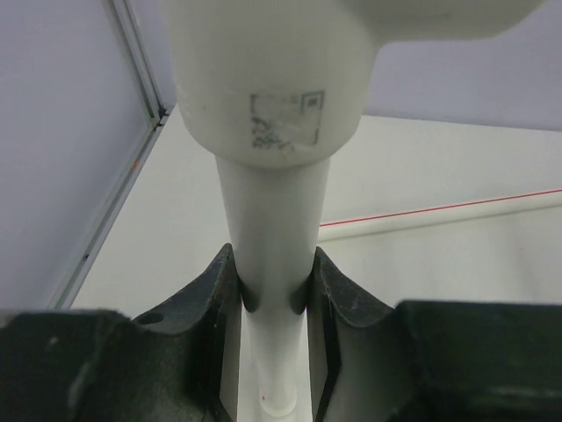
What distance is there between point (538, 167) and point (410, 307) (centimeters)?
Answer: The distance is about 63.7 cm.
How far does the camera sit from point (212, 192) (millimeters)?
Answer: 509 mm, roughly.
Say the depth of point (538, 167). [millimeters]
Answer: 535 mm, roughly.
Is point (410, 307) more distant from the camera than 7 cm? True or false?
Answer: false
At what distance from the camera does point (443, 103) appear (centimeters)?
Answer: Looks like 58.5 cm.
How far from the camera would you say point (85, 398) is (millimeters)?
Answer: Somewhere near 32 mm.
